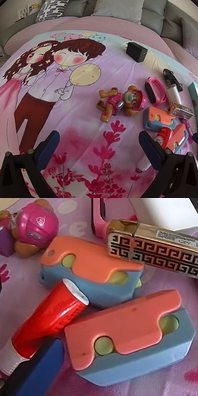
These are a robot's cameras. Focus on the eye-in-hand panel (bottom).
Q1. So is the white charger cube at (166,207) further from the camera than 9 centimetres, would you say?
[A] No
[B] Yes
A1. B

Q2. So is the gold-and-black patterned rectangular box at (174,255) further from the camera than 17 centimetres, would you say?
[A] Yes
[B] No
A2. B

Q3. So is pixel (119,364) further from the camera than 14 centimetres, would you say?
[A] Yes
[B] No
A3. B

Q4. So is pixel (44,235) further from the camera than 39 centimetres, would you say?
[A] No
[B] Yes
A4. A

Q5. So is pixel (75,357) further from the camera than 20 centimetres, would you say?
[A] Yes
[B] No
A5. B

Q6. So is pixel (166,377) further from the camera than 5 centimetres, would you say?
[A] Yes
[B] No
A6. A

